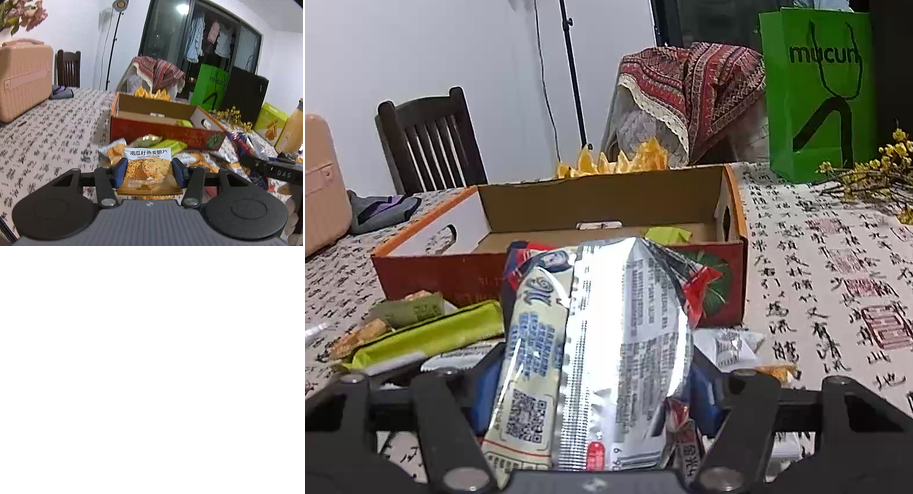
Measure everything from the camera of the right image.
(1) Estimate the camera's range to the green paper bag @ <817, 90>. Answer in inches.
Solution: approximately 22.4in
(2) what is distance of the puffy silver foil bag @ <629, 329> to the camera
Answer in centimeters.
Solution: approximately 12.7cm
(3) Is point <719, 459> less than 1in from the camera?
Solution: nope
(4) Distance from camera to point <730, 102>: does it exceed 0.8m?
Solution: yep
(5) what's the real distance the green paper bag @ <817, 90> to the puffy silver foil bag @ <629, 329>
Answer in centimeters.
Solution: approximately 59.8cm
